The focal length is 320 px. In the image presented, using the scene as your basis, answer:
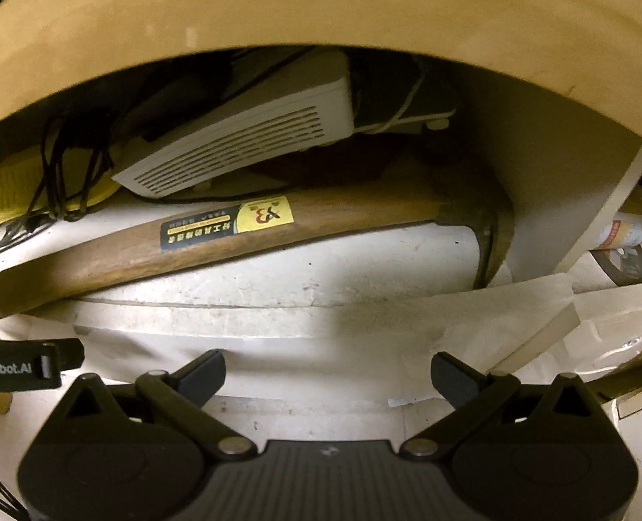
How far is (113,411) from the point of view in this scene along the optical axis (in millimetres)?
58

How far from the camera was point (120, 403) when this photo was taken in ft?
0.23

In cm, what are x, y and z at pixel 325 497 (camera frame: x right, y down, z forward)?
(0.0, 3.8, 4.1)

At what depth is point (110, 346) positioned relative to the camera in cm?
13.7

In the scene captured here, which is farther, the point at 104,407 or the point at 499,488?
the point at 104,407

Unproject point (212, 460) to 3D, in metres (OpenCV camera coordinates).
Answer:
(-0.022, 0.040, 0.052)

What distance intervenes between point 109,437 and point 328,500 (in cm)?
4.7

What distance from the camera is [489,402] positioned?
0.07 m

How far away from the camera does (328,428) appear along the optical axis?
7.74 inches

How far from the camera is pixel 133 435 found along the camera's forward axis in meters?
0.05

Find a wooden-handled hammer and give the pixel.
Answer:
(227,242)

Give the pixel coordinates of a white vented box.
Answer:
(252, 134)

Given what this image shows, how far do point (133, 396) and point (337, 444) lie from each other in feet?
0.20

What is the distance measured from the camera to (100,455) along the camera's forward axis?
43mm

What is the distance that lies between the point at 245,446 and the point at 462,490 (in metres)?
0.04

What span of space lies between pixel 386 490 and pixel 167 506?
36 millimetres

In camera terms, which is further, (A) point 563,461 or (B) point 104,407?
(B) point 104,407

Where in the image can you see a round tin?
(624,267)

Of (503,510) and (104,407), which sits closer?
(503,510)

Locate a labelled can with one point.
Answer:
(628, 228)

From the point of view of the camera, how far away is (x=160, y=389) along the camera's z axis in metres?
0.07
